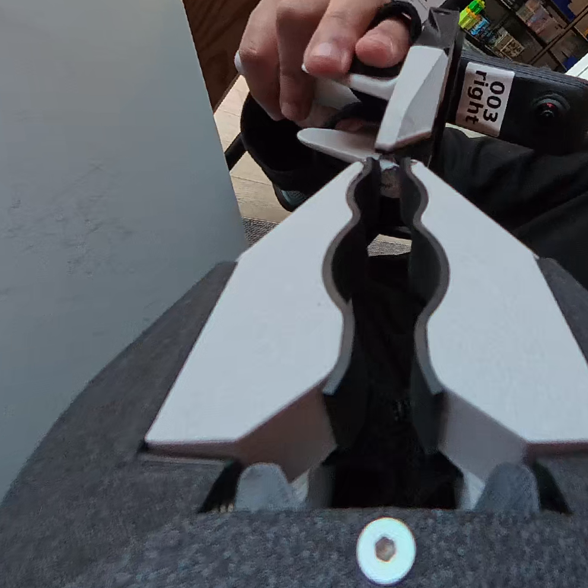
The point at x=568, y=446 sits 6 centimetres from the camera.
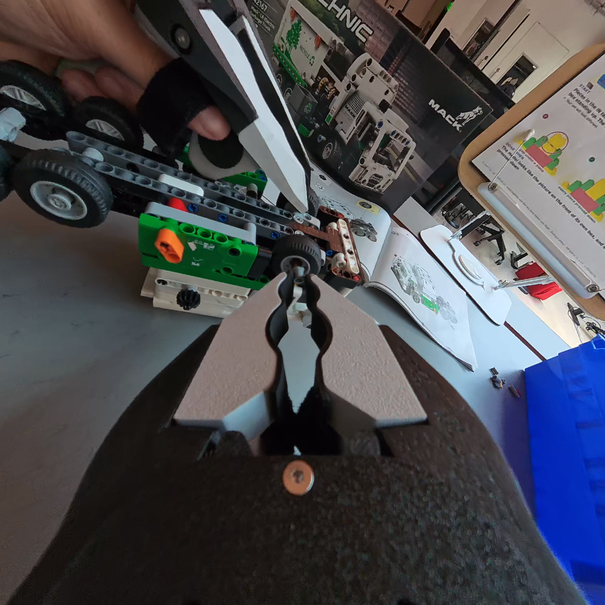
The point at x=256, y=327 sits 9 centimetres from the camera.
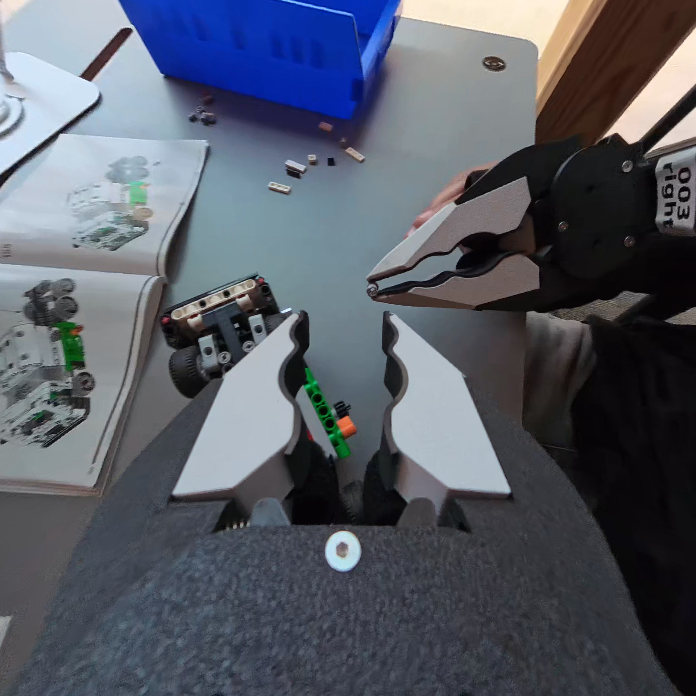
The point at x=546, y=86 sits 62 centimetres from the camera.
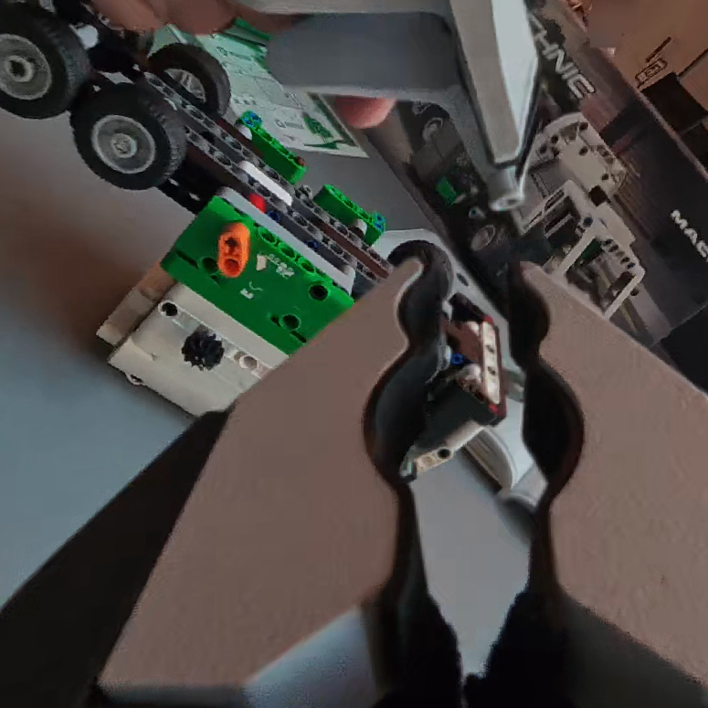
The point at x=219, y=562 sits 8 centimetres from the camera.
